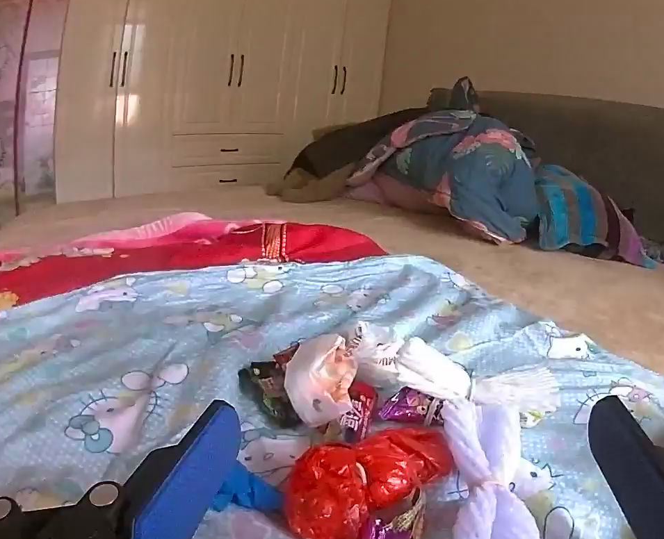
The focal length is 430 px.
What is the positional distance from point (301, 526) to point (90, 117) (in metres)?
2.763

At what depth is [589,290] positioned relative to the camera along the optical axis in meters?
0.821

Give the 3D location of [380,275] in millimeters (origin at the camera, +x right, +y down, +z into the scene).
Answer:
(83, 10, 726)

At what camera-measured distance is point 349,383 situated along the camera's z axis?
0.358m

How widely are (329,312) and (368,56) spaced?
302.7 cm

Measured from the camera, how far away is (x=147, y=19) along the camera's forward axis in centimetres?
221.0

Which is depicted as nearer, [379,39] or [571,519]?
[571,519]

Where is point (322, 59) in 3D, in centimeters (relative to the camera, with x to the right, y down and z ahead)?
(-11.8, -155.0, 290.8)

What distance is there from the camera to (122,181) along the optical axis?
2.500 metres

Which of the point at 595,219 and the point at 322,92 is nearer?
the point at 595,219

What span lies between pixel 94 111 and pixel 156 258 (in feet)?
6.958

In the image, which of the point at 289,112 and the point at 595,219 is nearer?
the point at 595,219

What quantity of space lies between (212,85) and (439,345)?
2.649m

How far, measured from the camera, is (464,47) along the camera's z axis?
244.1 centimetres

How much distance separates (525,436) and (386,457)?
16.3 centimetres

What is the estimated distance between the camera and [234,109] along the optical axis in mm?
2729

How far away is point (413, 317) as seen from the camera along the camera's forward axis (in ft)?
1.852

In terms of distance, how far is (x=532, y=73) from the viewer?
2025 mm

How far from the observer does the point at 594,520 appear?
22.7 centimetres

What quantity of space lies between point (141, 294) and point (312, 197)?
1.214m

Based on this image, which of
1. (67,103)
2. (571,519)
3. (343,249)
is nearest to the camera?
(571,519)

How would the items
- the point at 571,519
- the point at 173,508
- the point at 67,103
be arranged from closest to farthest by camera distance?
the point at 173,508 < the point at 571,519 < the point at 67,103

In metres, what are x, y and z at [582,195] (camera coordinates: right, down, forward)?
(0.764, -0.242, 1.151)
